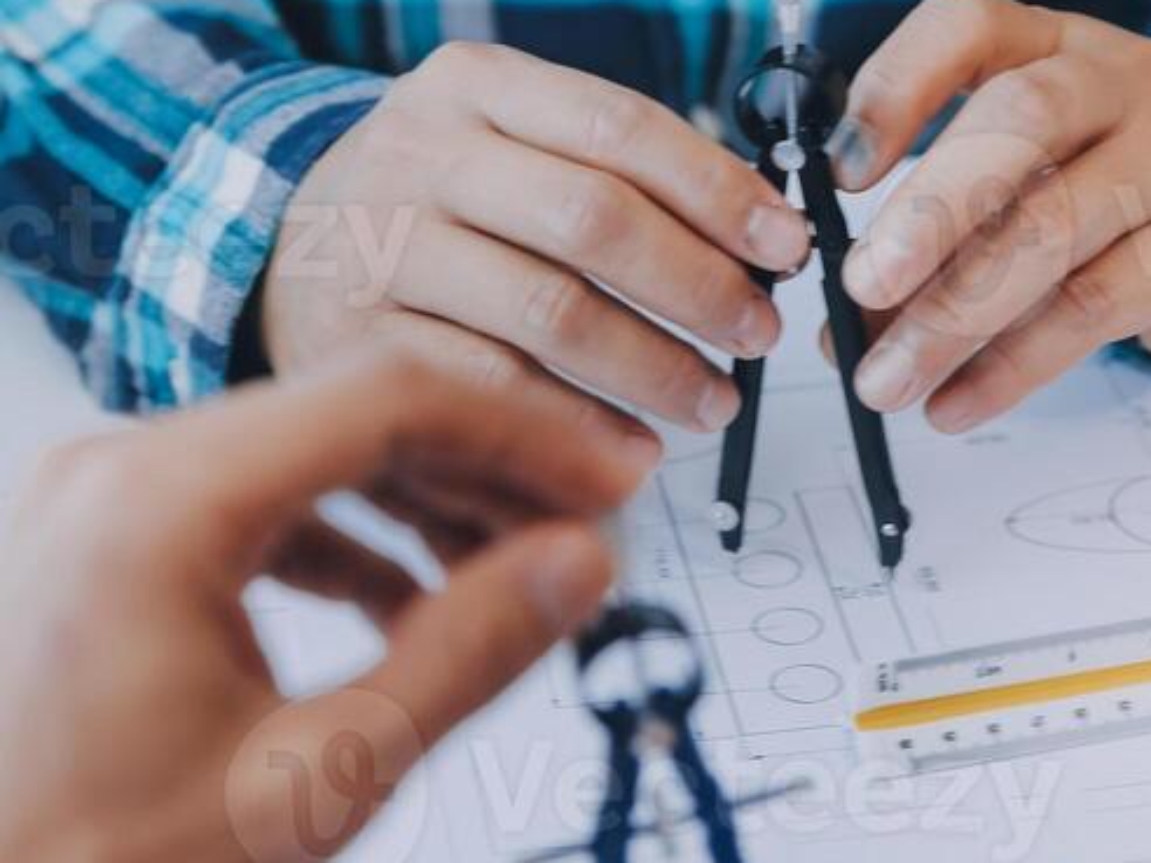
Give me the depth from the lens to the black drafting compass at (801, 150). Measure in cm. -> 75.1
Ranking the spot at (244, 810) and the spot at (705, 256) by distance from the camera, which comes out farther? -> spot at (705, 256)
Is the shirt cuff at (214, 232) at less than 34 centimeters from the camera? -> no
